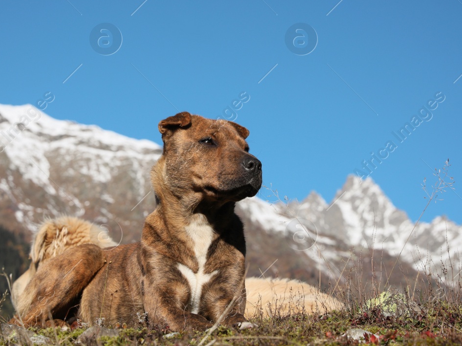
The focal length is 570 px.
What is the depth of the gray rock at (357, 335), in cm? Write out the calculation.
Edge pixels: (344, 333), (371, 335)
True size ≈ 24.5 cm
Apparent size = √((371 − 344)² + (335 − 333)²) = 27 px
Depth = focal length × true size ÷ apparent size = 570 × 24.5 ÷ 27 = 517.2 cm
